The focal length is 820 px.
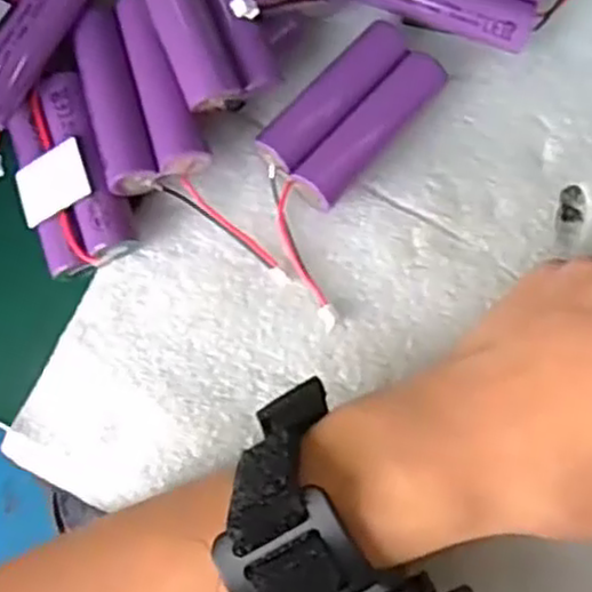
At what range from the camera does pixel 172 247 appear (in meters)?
0.290

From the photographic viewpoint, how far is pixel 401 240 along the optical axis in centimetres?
29.0

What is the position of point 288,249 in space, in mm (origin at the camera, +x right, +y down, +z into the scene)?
(-3, -16, 288)

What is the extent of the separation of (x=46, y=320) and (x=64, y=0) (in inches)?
4.27

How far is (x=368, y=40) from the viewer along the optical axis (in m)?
0.291

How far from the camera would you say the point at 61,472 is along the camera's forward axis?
28.4cm

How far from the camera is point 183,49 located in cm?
26.2

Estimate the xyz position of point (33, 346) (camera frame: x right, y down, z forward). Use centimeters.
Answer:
(-9.1, 1.8, 28.9)

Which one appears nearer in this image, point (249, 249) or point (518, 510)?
point (518, 510)

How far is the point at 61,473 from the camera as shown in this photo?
284 millimetres

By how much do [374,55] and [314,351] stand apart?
0.107 m

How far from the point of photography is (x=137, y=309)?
0.948 feet

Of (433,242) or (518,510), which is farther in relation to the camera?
(433,242)

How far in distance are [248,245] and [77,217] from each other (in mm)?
59

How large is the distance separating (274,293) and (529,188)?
10.0cm

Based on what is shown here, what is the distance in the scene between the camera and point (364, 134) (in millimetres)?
284

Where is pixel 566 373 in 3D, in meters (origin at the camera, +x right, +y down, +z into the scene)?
(0.073, 0.021, 0.222)

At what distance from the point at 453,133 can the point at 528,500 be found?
13.9 cm

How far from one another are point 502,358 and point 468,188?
83 mm

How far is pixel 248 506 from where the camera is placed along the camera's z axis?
0.220 meters

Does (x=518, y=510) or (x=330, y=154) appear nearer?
(x=518, y=510)
